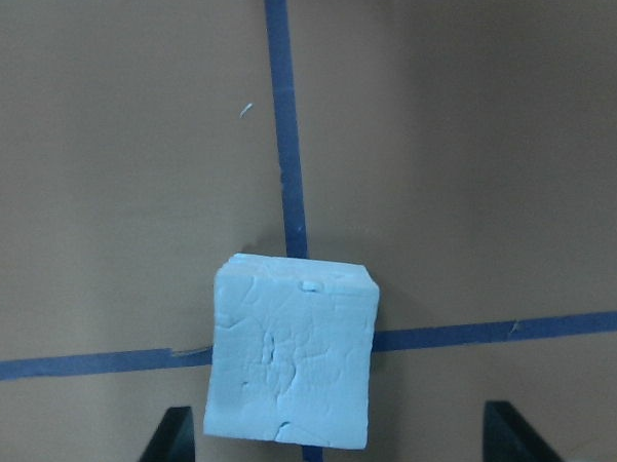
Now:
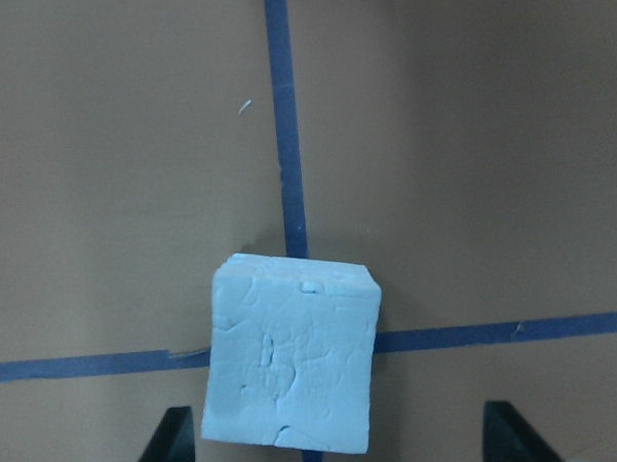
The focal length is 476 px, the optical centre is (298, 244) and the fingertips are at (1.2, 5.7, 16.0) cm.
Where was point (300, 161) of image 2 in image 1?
[300, 163]
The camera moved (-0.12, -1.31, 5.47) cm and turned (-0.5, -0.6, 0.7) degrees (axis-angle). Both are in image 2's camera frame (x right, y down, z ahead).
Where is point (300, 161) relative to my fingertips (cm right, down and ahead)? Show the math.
Same point in image 1: (300, 163)
Lens distortion: small
Without the rotation = (300, 163) rotated by (0.5, 0.6, -0.7) degrees = (304, 159)
Disparity in x = 304 − 300 = 4 px, too small to triangulate
Estimated depth ≈ 18.7 cm
Right of the camera = (x − centre x) × depth ÷ focal length = (300 − 298) × 18.7 ÷ 476 = 0.1 cm
Down from the camera = (y − centre y) × depth ÷ focal length = (161 − 244) × 18.7 ÷ 476 = -3.3 cm
From the fingertips = (right, down, depth) − fingertips = (0.1, -3.3, 18.7) − (1.2, 5.7, 16.0) = (-1.1, -9.0, 2.7) cm
Between the fingers? no
